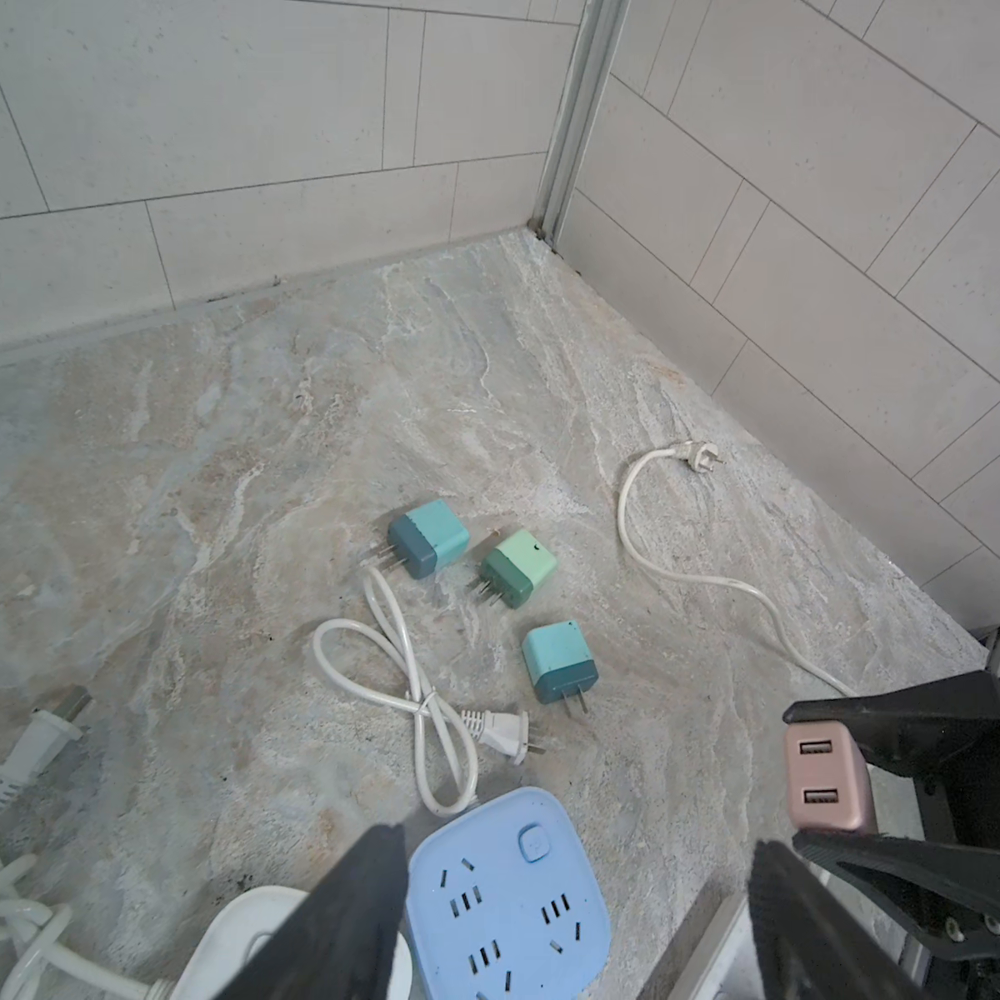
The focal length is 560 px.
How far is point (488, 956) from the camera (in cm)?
28.1
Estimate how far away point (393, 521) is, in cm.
43.1
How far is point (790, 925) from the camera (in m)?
0.078
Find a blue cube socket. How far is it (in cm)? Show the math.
Position in the image: (429, 539)
Endpoints: (397, 555), (458, 519)
Size in pixels = √((458 - 397)² + (555 - 519)²) = 71 px
Physical size ≈ 4.9 cm
Distance from the camera = focal length × physical size / size in pixels = 560 × 4.9 / 71 = 38.6 cm
